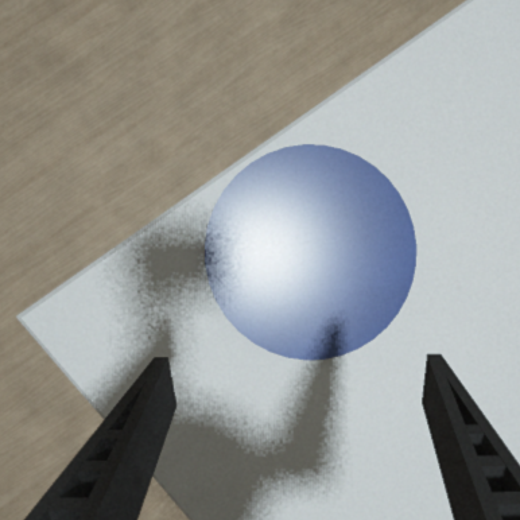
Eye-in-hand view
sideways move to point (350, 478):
21 mm to the right
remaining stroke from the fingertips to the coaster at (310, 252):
100 mm
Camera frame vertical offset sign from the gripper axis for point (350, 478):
down
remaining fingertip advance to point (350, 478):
65 mm
